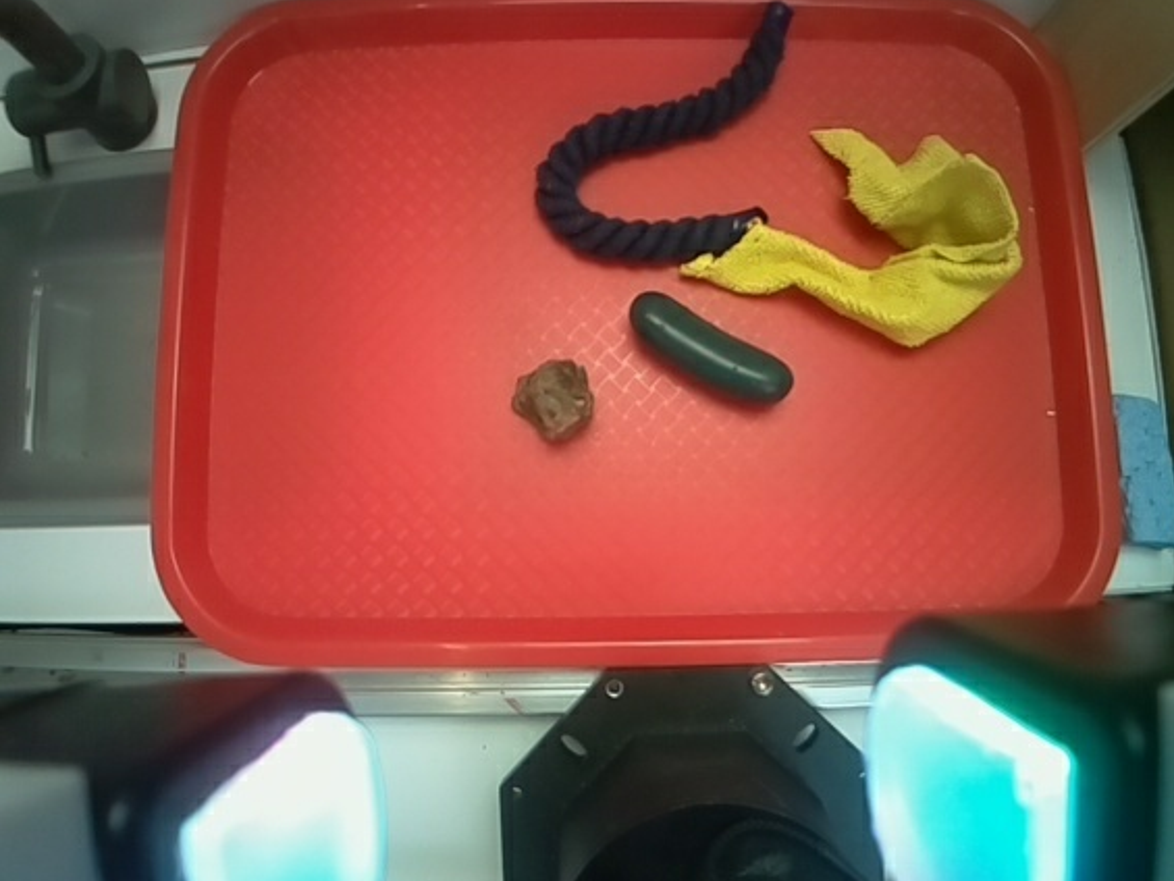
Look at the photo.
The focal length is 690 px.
From the plastic pickle at <709, 350>, how far is the dark faucet at <73, 82>?
30.7 cm or so.
Ignore everything else; how wide is the plastic pickle at <709, 350>?
Around 2.2 cm, I'd say.
What's the as-the-crow-flies distance from the blue sponge at <1148, 476> to the yellow cloth at <913, 300>?
Somewhere around 14.2 cm.
Range to the blue sponge at <1148, 476>?
The blue sponge at <1148, 476> sits about 29.4 cm away.
What would a ruler say the plastic pickle at <709, 350> is, lengthwise?
Looks like 7.1 cm.
